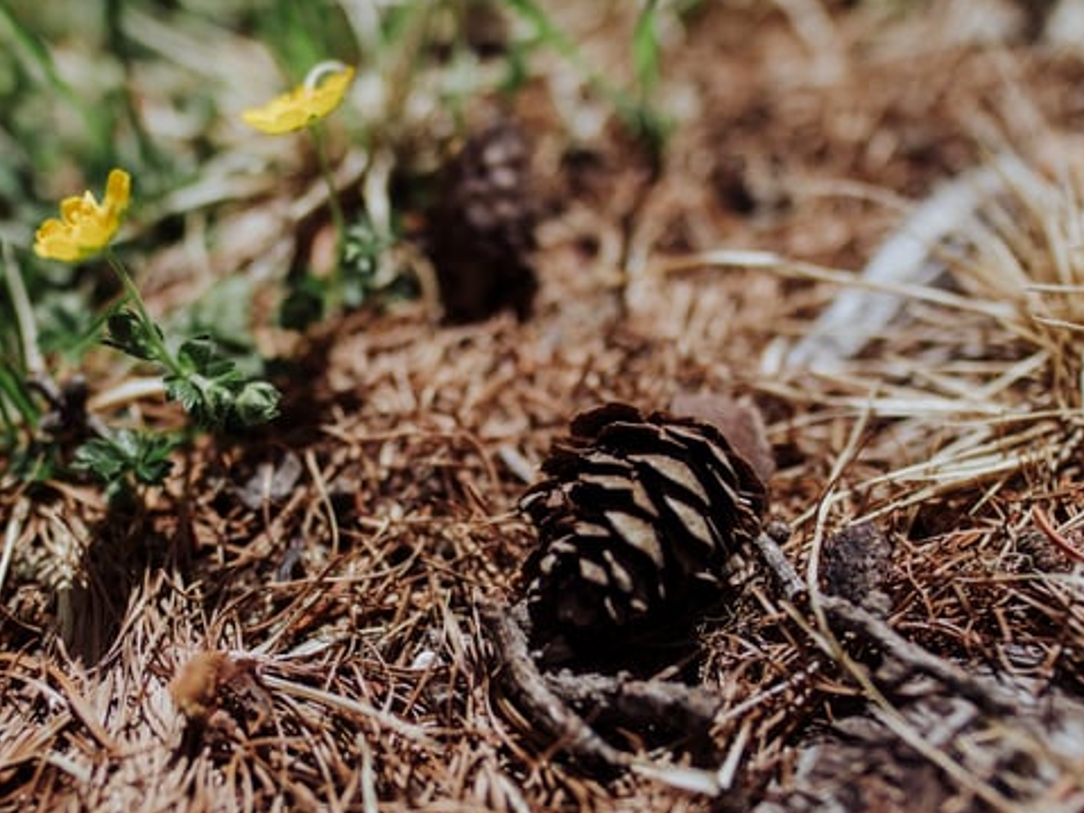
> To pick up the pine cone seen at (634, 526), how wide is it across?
0.026 metres.
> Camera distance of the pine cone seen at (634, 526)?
0.159 metres.
